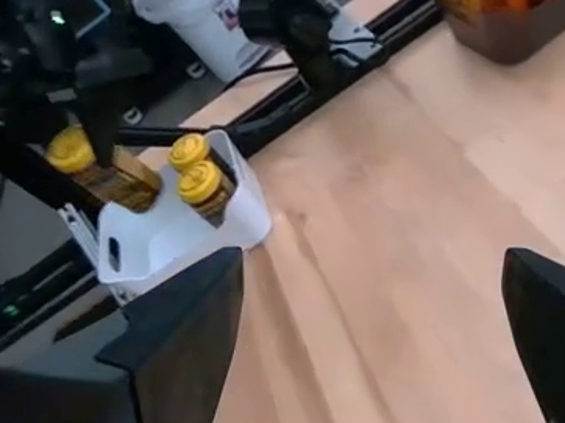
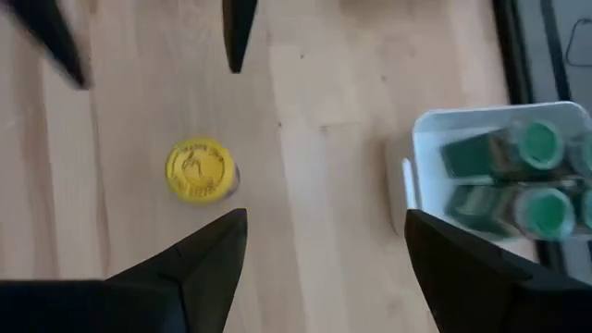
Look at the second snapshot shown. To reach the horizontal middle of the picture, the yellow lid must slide right.
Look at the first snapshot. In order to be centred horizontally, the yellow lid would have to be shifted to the right.
